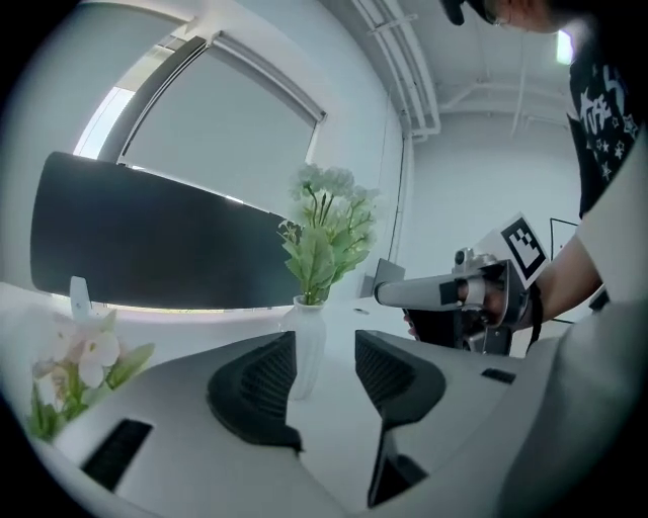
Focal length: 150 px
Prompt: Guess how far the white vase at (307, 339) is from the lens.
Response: 15.7 cm

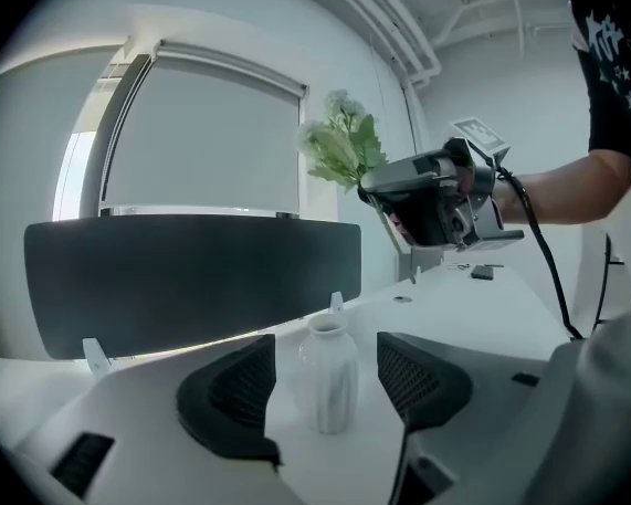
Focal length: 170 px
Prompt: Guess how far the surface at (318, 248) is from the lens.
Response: 41.1 cm

